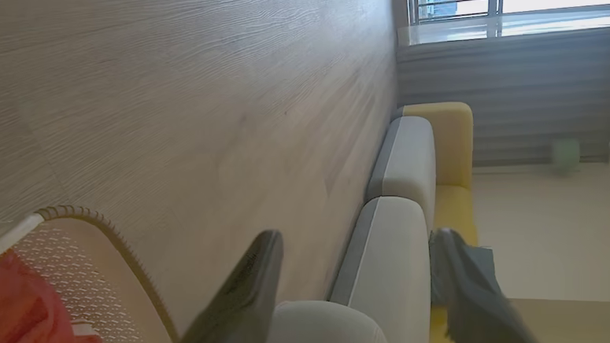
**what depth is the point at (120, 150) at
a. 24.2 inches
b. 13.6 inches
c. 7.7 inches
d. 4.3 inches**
a. 24.2 inches

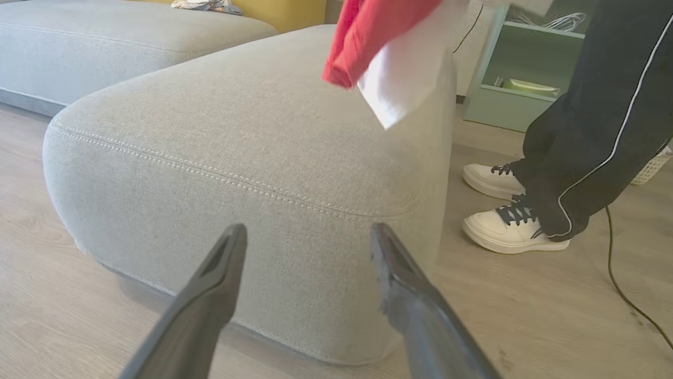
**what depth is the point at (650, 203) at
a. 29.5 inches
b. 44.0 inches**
b. 44.0 inches

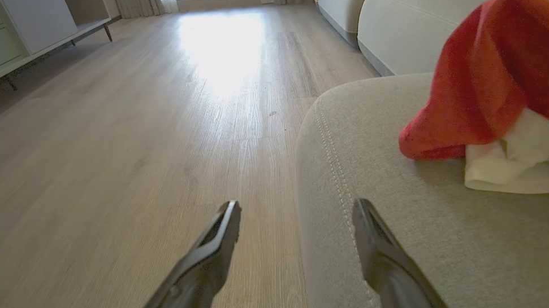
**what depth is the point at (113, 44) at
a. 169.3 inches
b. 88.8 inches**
b. 88.8 inches

